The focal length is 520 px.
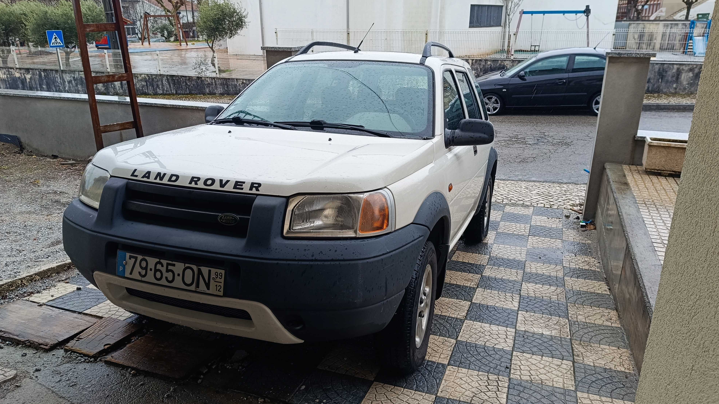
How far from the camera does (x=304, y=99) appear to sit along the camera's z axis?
361 centimetres

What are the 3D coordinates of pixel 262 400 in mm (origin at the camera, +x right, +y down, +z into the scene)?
(-515, 1062, 2751)

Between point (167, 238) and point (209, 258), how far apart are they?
0.25 meters

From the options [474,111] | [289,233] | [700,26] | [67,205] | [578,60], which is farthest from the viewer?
[700,26]

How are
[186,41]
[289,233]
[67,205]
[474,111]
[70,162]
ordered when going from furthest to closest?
1. [186,41]
2. [70,162]
3. [67,205]
4. [474,111]
5. [289,233]

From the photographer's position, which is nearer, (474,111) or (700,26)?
(474,111)

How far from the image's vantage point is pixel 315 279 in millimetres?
2295

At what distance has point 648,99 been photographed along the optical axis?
50.9 ft

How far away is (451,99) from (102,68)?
14.5 meters

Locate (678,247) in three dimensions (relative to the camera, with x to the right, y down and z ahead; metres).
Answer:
(1.03, 0.15, 1.66)

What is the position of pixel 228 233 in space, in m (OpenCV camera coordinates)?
(-0.62, 0.15, 2.44)

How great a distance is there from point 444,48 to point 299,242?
307 cm

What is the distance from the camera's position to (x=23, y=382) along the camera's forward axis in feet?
9.41

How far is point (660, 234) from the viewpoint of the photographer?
3.89m

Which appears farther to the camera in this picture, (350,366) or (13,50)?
(13,50)

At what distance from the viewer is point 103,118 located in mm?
7710

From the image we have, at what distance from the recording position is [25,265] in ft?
14.0

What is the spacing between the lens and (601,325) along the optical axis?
3.71m

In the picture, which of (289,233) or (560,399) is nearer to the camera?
(289,233)

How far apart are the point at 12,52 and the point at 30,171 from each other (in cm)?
1510

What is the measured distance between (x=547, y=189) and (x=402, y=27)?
55.4ft

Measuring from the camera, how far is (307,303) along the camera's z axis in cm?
232

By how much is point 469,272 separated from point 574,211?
8.26ft
